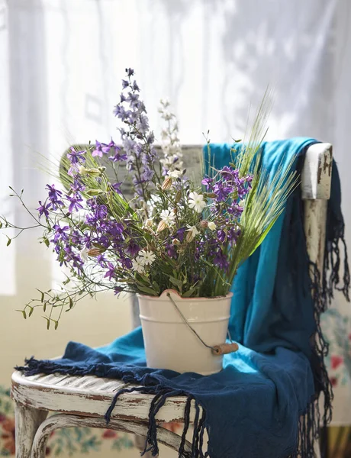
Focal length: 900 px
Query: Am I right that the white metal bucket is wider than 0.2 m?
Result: Nope
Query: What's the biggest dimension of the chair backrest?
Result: 0.48 m end to end.
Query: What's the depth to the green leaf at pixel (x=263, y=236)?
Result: The camera is 1.48 m from the green leaf at pixel (x=263, y=236).
